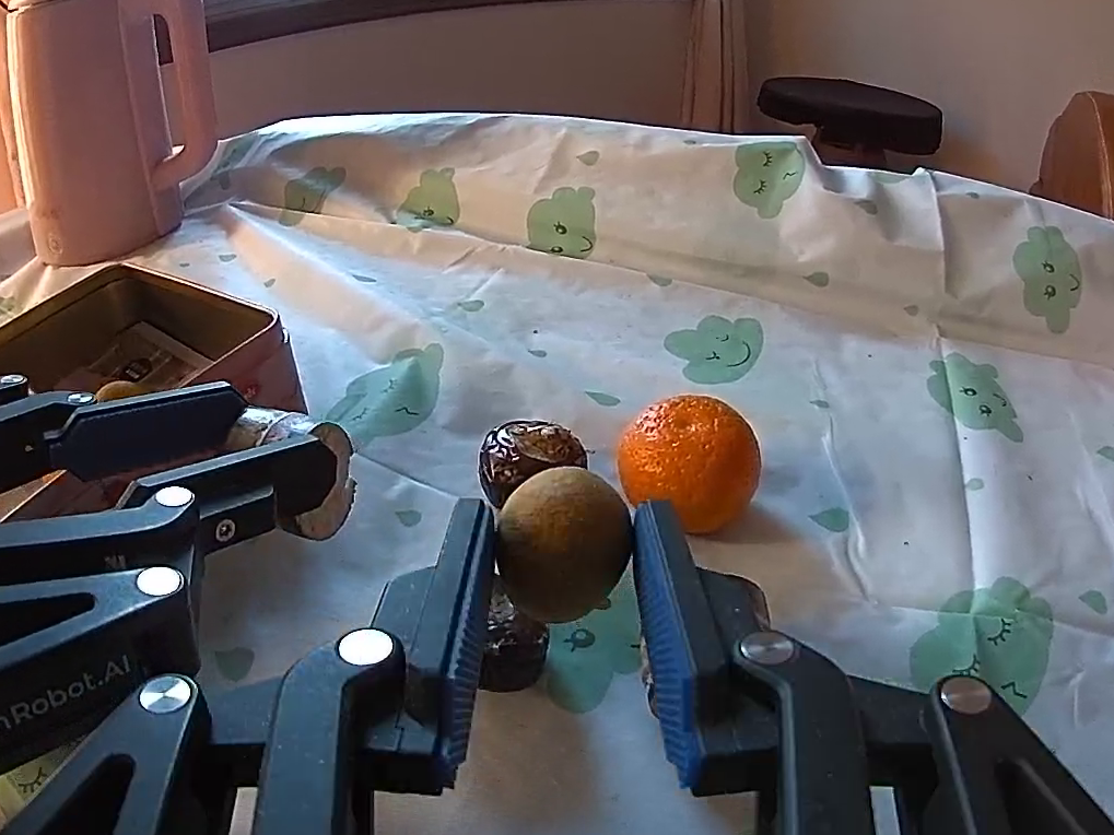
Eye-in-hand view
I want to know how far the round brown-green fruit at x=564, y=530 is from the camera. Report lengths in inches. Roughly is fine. ~4in
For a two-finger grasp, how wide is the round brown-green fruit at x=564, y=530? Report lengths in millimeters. ~27mm
